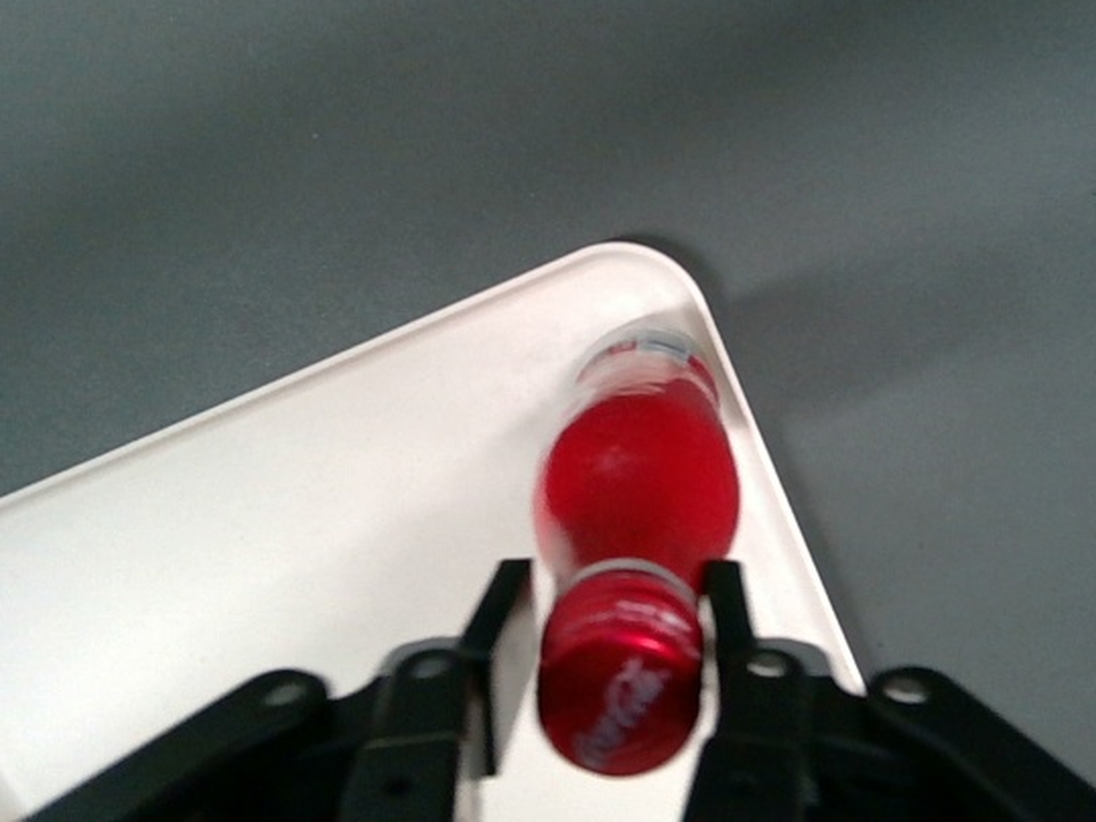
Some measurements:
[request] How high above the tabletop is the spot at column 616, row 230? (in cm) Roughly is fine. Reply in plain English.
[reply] It's 0 centimeters up.
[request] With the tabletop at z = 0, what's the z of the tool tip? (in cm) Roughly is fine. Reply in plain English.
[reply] I'd estimate 15 centimeters.
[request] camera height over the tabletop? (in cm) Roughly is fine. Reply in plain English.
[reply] The camera is at 30 centimeters.
